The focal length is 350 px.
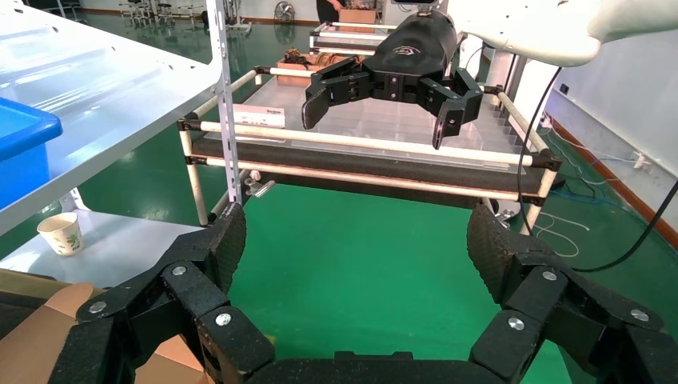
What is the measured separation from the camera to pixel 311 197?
0.848m

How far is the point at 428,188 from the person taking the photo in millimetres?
1044

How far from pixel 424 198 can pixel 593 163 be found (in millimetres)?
2620

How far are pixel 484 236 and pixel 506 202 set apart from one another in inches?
41.46

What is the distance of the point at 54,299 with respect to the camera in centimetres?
44.8

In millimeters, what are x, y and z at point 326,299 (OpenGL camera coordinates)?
(-23, -178, -599)

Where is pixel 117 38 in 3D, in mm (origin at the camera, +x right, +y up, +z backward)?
(-433, 307, -672)

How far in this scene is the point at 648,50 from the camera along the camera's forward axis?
247.4 cm

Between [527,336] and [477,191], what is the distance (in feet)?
3.304

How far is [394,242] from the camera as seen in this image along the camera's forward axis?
2.394 feet

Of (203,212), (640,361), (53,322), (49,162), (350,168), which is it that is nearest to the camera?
(640,361)

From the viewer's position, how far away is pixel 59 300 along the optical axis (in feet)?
1.469

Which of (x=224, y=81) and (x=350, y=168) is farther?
(x=350, y=168)

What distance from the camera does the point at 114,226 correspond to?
35.83 inches

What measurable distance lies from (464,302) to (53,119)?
2.030 ft

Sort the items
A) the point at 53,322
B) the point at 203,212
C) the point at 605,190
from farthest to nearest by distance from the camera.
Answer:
the point at 605,190 > the point at 203,212 > the point at 53,322

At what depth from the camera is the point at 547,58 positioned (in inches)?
21.10

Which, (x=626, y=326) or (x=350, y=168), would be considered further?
(x=350, y=168)

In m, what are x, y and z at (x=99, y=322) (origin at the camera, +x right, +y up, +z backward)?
(-0.060, -0.031, -0.086)

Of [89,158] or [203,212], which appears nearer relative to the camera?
[89,158]

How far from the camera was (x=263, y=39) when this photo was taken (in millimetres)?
4902

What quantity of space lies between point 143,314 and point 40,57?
2.373ft

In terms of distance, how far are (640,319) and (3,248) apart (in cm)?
219.8
